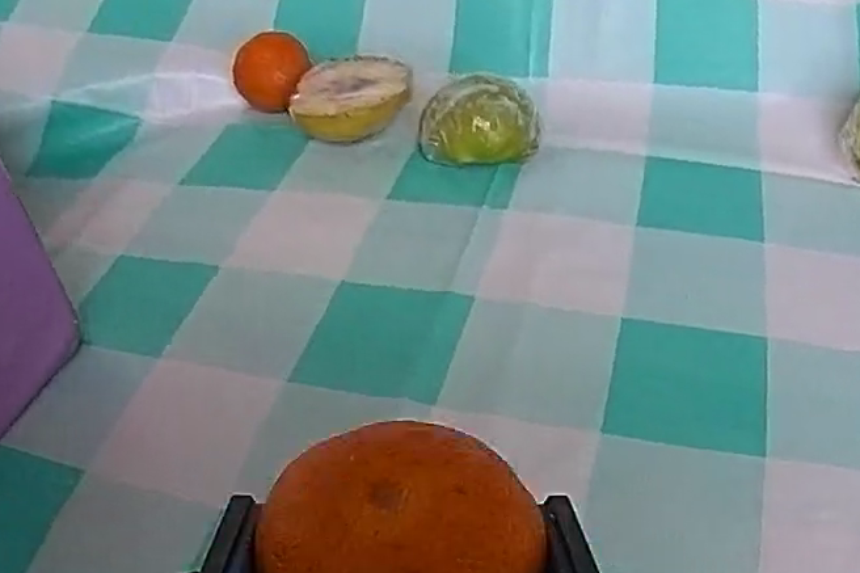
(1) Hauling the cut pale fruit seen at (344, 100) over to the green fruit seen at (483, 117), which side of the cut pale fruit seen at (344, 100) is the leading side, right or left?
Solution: right
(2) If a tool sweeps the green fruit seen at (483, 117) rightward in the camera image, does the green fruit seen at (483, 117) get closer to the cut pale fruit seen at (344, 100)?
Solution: no
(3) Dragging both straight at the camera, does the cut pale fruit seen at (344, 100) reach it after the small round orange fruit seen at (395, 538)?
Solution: yes
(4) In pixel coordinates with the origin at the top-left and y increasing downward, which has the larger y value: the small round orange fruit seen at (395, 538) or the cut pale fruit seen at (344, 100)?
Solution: the small round orange fruit
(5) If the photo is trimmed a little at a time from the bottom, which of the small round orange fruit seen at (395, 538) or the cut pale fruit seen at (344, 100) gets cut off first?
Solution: the small round orange fruit
